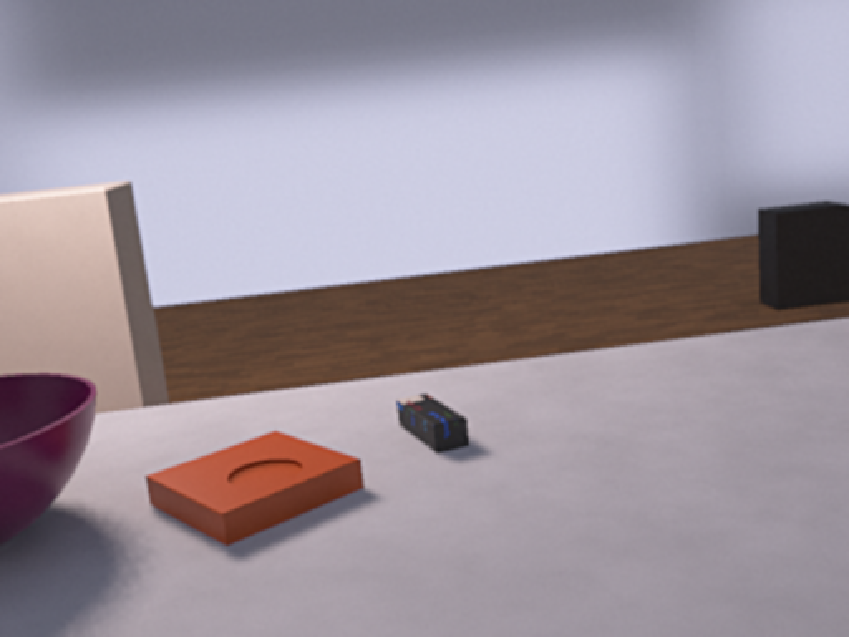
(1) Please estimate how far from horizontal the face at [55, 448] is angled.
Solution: approximately 73°
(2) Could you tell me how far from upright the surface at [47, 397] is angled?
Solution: approximately 18°
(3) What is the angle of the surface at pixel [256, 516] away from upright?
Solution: approximately 0°
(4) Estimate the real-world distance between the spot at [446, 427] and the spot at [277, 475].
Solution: approximately 11 cm
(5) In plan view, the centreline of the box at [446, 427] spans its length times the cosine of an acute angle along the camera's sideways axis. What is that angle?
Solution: approximately 68°
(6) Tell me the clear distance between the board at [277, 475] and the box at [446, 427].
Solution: approximately 6 cm
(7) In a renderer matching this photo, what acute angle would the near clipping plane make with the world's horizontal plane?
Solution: approximately 78°
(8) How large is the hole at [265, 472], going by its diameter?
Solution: approximately 4 cm
